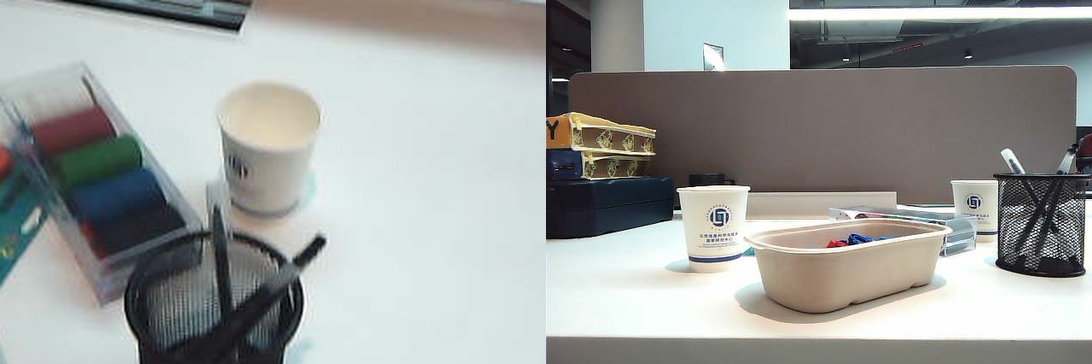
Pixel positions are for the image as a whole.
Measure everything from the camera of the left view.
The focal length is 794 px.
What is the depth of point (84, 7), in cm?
78.3
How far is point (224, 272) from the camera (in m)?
0.430
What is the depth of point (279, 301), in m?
0.412
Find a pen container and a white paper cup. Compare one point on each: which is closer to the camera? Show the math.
Pen container: at (212, 341), depth ≈ 42.2 cm
White paper cup: at (266, 146), depth ≈ 54.3 cm
Comparison: 42.2 < 54.3
Closer: pen container
